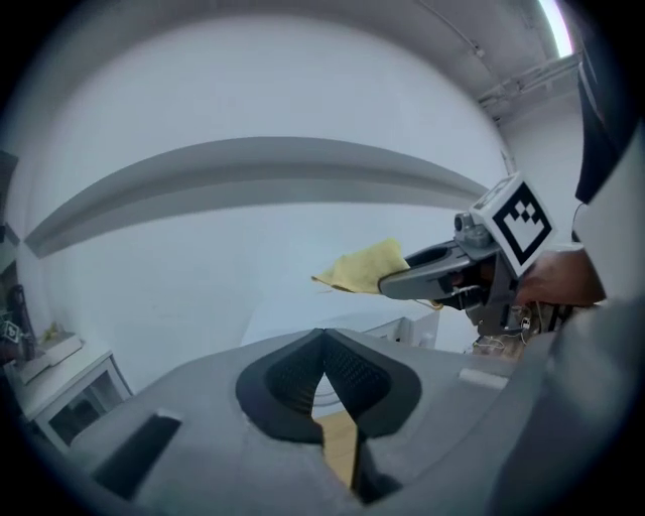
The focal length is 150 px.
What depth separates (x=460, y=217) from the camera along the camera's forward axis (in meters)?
0.14

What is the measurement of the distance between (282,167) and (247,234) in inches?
11.28

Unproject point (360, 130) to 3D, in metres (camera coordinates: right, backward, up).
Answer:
(0.129, -0.425, 0.429)

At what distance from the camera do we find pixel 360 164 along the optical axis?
1.869ft

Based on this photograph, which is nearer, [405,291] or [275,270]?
[405,291]

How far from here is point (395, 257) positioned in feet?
0.54

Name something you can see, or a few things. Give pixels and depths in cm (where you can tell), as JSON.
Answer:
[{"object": "white wall", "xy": [202, 90]}, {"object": "cloth", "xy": [360, 266], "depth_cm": 18.2}]

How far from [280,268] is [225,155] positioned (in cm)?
43.3

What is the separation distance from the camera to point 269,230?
527 millimetres

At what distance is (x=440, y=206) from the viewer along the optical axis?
30.33 inches

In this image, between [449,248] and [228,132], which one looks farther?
[228,132]

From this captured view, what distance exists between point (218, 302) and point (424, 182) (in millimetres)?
1160

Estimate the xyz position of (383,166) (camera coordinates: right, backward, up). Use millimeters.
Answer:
(269, -590, 395)

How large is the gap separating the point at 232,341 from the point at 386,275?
24.32 inches

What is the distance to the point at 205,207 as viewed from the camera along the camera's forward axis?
46.1cm

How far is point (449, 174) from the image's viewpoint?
2.043 ft

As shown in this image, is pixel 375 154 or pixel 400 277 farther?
pixel 375 154

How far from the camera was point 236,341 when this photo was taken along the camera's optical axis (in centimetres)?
50.0
